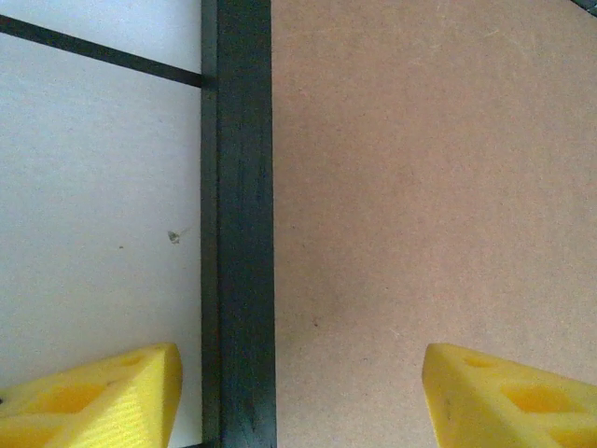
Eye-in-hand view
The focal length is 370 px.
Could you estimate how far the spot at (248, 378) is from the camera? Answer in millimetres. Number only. 95
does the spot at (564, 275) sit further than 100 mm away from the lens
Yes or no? yes
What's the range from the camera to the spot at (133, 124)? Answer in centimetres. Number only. 9.3
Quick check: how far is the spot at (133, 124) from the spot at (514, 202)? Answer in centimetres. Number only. 17.1
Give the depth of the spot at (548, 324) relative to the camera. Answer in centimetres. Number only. 18.8
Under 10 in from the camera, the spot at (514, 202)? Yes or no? yes
